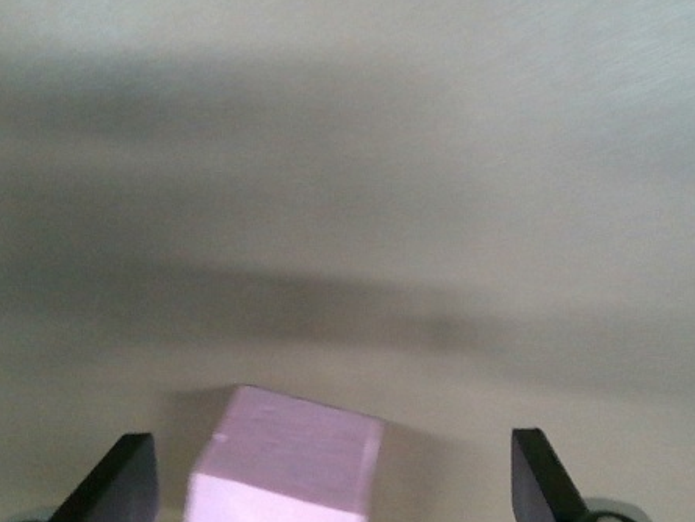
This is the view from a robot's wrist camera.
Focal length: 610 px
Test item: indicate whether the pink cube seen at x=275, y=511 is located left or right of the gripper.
left

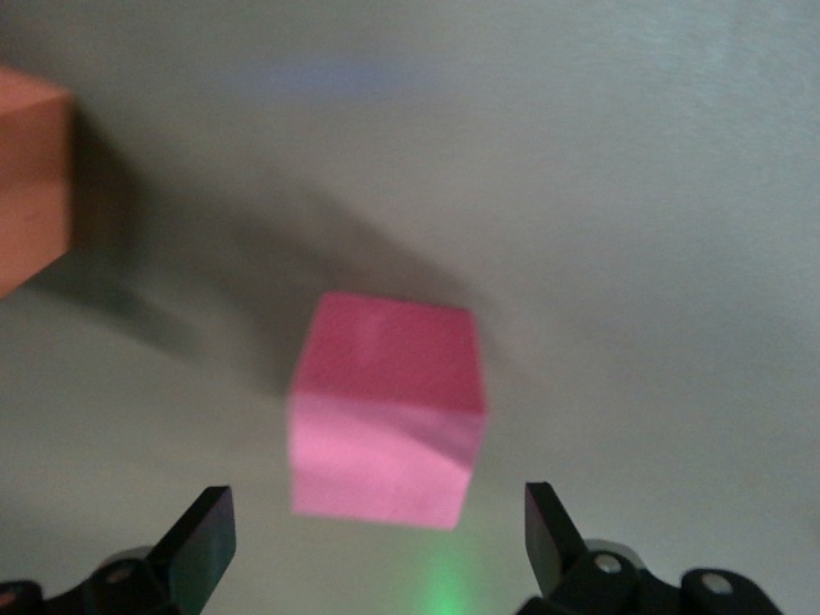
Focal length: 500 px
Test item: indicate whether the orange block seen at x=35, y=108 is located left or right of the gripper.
left

